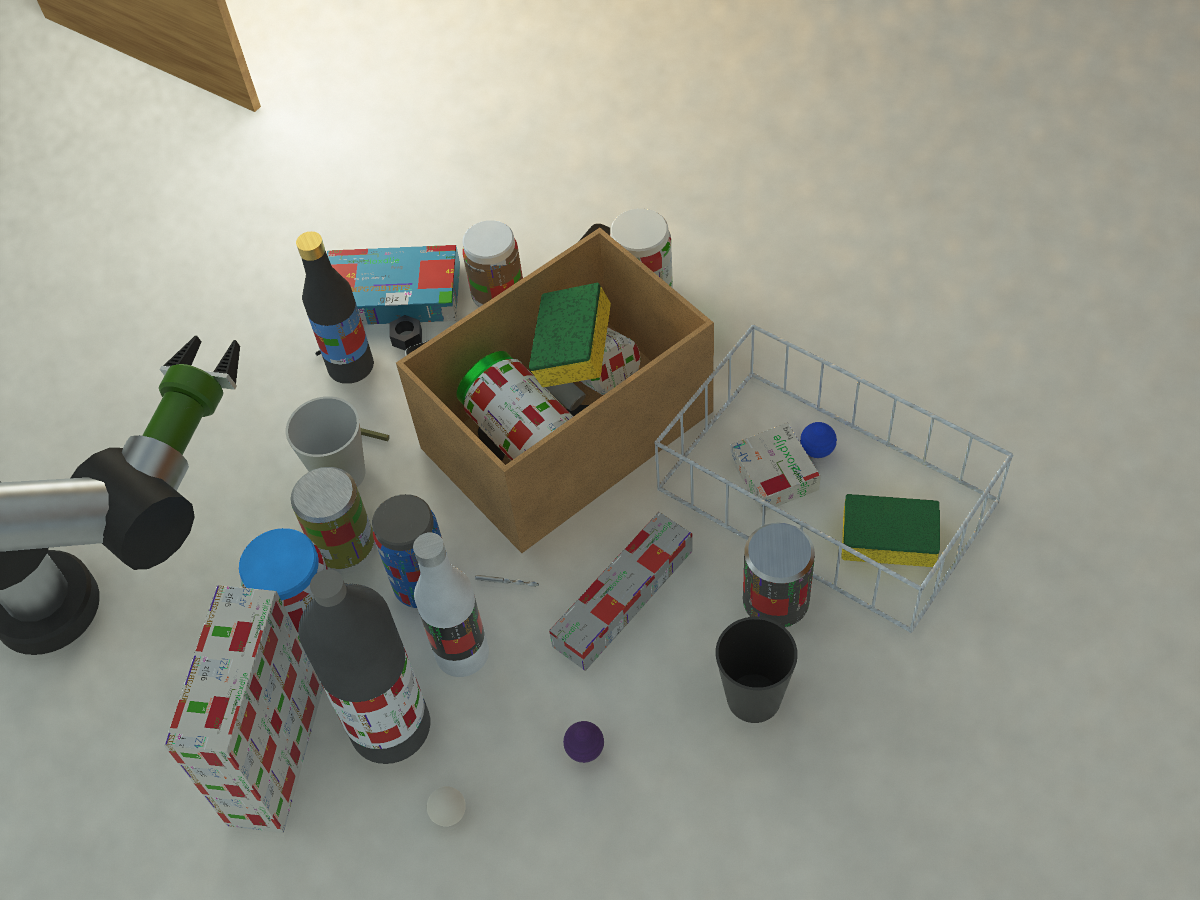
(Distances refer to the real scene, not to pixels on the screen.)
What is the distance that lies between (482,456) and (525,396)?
10.6cm

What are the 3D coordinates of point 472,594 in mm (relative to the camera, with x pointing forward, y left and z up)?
(1486, 132, -149)

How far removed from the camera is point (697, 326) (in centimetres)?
164.7

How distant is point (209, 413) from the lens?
1609 millimetres

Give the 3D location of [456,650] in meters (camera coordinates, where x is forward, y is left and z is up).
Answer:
(1.528, 0.152, -0.213)

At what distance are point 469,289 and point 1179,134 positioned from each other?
995 mm

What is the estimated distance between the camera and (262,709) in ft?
4.59

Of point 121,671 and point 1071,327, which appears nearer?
point 121,671

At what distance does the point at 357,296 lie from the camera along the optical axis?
1856 millimetres

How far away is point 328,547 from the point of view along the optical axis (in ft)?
5.33

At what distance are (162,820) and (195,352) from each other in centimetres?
51.9

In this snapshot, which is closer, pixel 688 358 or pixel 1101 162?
pixel 688 358

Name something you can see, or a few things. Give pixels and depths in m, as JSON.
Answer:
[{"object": "can", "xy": [333, 516], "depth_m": 1.581}, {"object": "box", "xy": [621, 591], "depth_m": 1.582}]

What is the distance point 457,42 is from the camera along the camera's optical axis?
2183 mm

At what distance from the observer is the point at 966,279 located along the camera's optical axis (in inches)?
73.03

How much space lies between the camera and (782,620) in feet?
5.15

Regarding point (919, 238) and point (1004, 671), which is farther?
point (919, 238)

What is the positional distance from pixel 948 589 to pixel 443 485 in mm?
599
